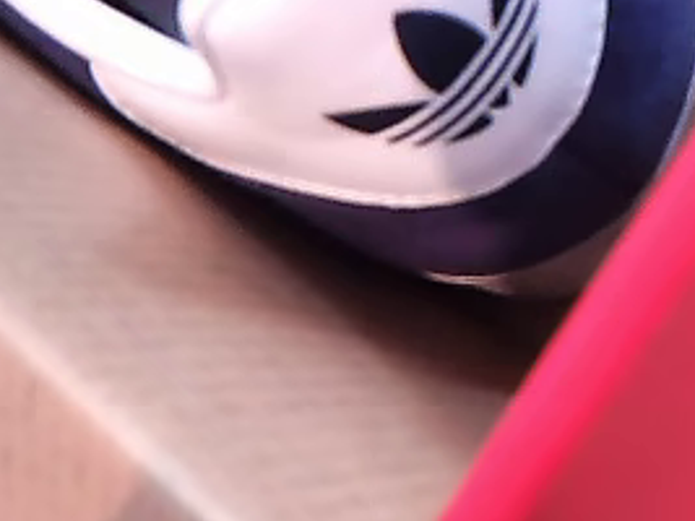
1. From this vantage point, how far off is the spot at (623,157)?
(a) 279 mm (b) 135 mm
b
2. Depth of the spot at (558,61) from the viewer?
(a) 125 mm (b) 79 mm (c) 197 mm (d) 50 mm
a
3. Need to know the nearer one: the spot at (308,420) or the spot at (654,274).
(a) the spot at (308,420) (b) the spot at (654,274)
b
